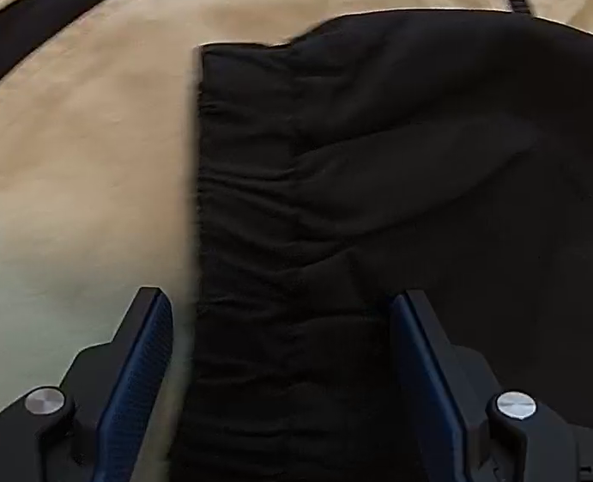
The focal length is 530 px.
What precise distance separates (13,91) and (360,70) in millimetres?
100

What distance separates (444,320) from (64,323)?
0.307 feet

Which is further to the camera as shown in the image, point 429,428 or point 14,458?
point 429,428

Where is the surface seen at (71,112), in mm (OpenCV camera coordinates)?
(-61, -34, 132)

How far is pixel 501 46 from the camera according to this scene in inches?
6.19

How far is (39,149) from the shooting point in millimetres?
127

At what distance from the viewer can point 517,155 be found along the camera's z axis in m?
0.150

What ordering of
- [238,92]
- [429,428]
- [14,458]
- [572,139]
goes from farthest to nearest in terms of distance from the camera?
[572,139] > [238,92] > [429,428] > [14,458]

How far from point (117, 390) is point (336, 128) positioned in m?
0.090

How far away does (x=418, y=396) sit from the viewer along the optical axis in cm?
9.8

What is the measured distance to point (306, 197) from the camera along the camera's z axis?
0.440 ft

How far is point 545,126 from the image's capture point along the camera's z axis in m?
0.158

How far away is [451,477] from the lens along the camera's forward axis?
0.239ft

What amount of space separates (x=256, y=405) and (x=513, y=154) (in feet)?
0.337

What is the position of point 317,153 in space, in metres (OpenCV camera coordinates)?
(0.005, -0.023, 0.139)

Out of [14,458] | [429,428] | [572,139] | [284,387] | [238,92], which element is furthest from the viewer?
[572,139]

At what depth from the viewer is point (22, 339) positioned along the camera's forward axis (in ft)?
0.363

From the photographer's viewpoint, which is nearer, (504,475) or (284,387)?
(504,475)

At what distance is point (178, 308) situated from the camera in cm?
12.3

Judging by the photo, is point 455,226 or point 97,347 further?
point 455,226

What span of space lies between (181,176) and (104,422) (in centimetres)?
7.4

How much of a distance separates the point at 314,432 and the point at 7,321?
7.5 cm

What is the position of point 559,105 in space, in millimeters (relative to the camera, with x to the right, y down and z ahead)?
(91, -44, 162)
